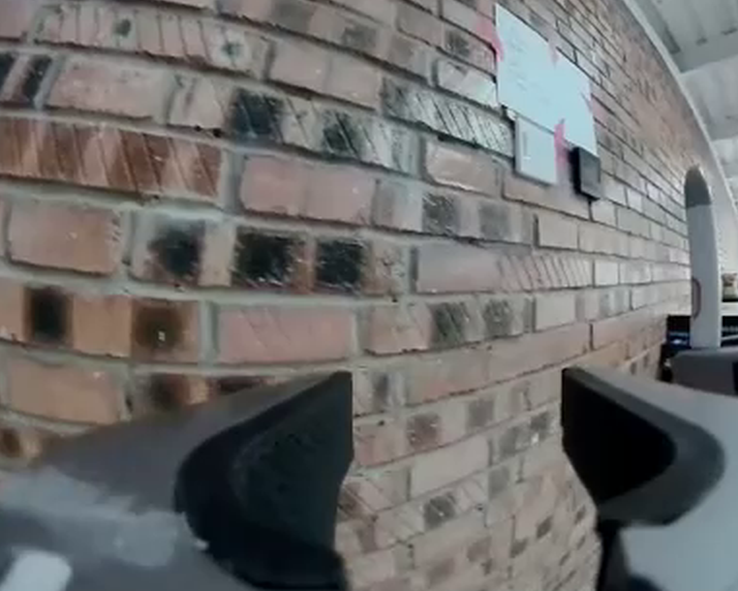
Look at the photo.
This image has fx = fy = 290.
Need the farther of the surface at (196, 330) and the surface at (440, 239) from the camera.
Looks like the surface at (440, 239).
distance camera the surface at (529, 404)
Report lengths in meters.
0.379 m.
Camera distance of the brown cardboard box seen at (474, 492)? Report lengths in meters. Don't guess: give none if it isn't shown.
none
